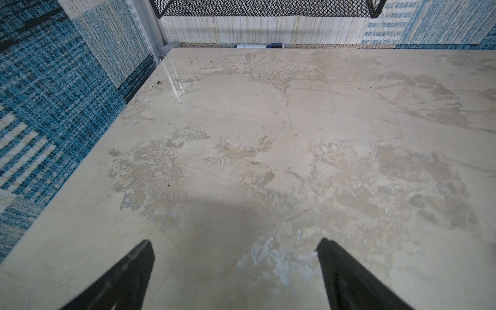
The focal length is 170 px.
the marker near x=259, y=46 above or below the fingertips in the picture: above
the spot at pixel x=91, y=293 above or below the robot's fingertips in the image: below
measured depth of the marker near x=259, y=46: 367 millimetres
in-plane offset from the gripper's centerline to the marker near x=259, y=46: right 37 millimetres, up 108 millimetres
